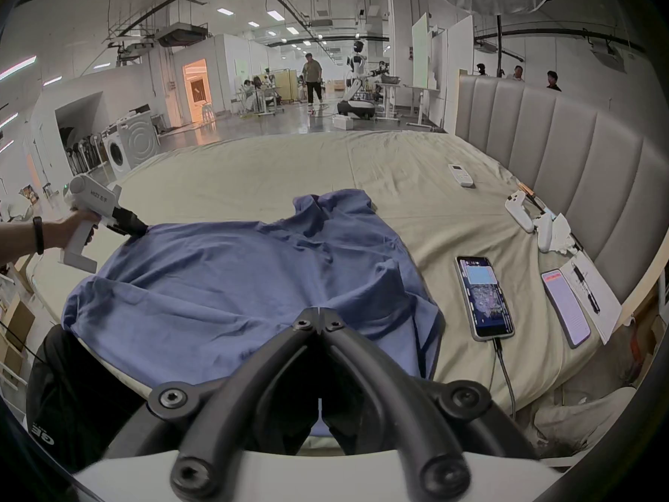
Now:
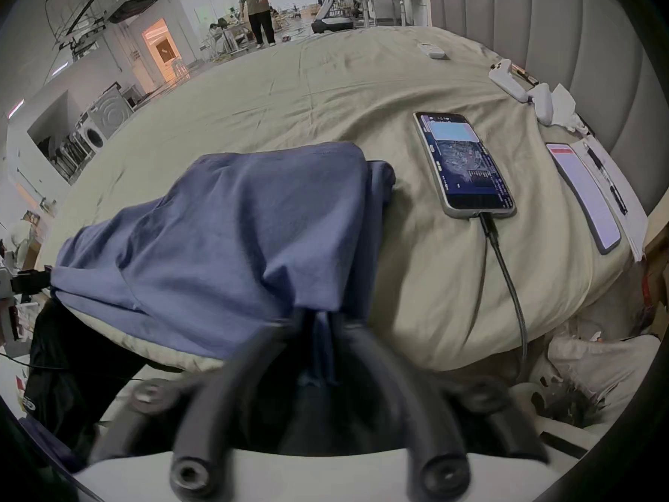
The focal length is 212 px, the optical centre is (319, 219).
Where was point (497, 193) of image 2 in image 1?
[504, 323]
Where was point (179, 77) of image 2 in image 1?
[205, 122]
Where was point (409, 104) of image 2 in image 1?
[451, 246]
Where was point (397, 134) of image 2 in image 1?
[444, 277]
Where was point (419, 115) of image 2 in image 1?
[459, 259]
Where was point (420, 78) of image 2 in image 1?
[455, 213]
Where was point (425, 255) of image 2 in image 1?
[462, 366]
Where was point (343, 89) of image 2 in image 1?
[399, 220]
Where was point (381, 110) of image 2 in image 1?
[432, 252]
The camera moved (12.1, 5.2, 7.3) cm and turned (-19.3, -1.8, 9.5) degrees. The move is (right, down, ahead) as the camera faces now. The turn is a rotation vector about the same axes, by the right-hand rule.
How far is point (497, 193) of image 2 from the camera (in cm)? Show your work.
In image 1: (504, 323)
Lens distortion: too large to triangulate
Estimated depth ≈ 14.3 cm
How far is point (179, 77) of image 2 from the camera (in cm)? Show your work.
In image 1: (205, 122)
Lens distortion: too large to triangulate
Estimated depth ≈ 440.2 cm
